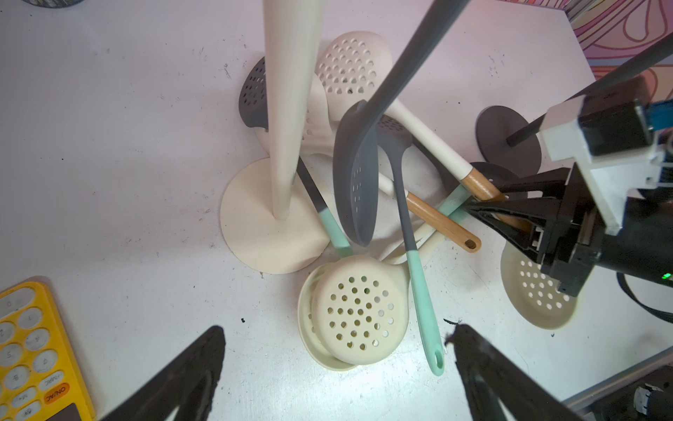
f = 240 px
Q1. Which direction and how far sideways to align the fingertips with the wooden handle @ 421,209?
A1. The left-right offset of the wooden handle @ 421,209 with respect to the end effector is 4.0 inches to the right.

Q2. Report the depth value at the wooden handle @ 421,209.
A2. In camera coordinates, the wooden handle @ 421,209 has a depth of 11.3 inches.

